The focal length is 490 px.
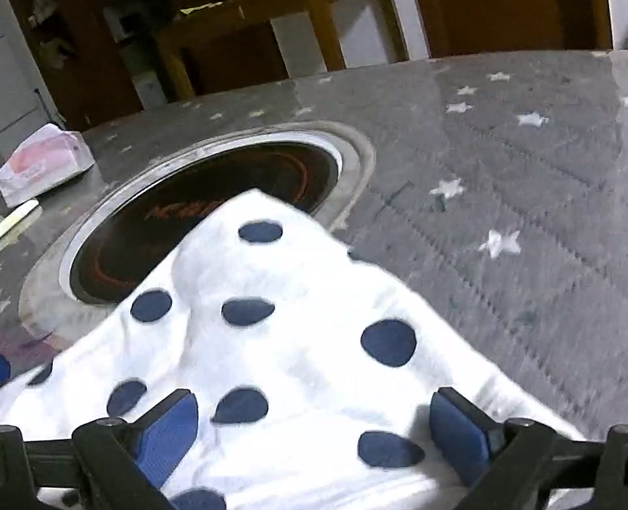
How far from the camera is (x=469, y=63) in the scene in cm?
50.6

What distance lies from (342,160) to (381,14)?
2003 millimetres

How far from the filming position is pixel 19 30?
2.976 metres

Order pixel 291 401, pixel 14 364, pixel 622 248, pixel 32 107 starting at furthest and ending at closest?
pixel 32 107, pixel 14 364, pixel 622 248, pixel 291 401

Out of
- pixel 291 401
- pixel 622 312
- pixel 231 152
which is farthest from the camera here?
pixel 231 152

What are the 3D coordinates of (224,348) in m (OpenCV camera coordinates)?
(-0.035, 0.037, 0.187)

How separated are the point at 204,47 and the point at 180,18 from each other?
35.73 inches

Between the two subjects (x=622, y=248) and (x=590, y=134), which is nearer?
(x=622, y=248)

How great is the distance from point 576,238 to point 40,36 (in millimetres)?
4079

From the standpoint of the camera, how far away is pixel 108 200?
486mm

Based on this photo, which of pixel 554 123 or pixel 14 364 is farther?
pixel 554 123

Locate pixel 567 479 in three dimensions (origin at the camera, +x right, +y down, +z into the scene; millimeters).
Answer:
(46, 40, 72)

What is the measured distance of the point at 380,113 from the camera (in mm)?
440

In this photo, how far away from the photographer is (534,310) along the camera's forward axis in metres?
0.194

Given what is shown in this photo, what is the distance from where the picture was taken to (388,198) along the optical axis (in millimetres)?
308

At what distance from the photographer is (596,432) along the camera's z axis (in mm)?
138

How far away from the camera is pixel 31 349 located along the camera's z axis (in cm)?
28.8

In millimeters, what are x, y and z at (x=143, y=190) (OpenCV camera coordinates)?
(-177, -69, 480)

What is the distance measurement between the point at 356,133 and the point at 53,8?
3667 mm

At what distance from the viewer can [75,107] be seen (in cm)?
341.0

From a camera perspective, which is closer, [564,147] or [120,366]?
[120,366]

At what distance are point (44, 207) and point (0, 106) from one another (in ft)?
9.846

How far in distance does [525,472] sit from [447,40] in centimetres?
236.1
